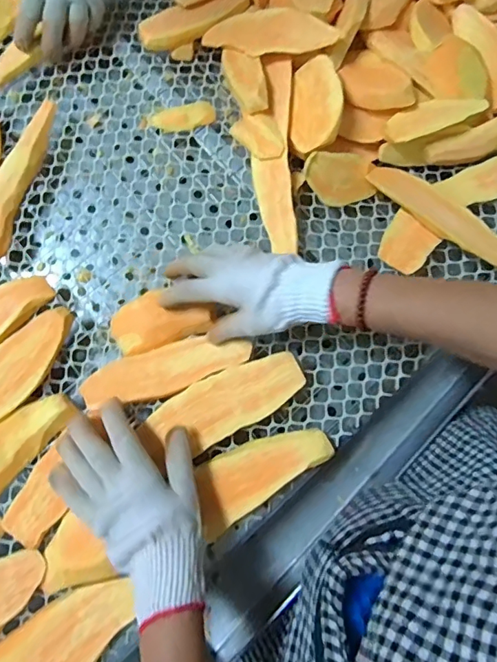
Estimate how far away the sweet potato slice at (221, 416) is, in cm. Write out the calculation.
Edge pixels: (144, 446), (298, 363)
True size ≈ 17.4 cm
Size in pixels = √((298 - 144)² + (446 - 363)²) = 175 px
Focal length ≈ 480 px
Distance = focal length × true size / size in pixels = 480 × 17.4 / 175 = 47.7 cm
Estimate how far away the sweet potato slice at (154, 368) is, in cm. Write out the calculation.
Edge pixels: (80, 396), (251, 345)
True size ≈ 18.3 cm
Size in pixels = √((251 - 80)² + (396 - 345)²) = 178 px
Distance = focal length × true size / size in pixels = 480 × 18.3 / 178 = 49.3 cm
